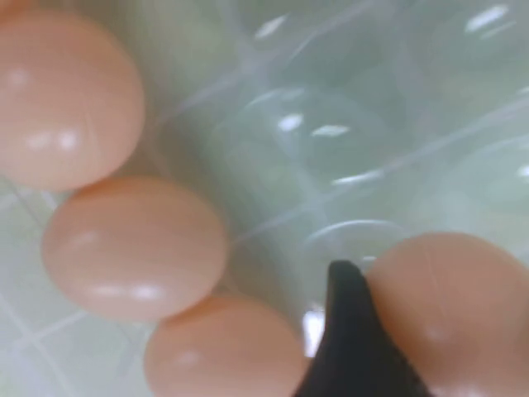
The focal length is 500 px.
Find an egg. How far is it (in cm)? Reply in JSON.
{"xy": [135, 247], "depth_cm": 13.8}
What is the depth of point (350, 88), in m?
0.159
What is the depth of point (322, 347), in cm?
7.7
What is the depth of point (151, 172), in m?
0.171
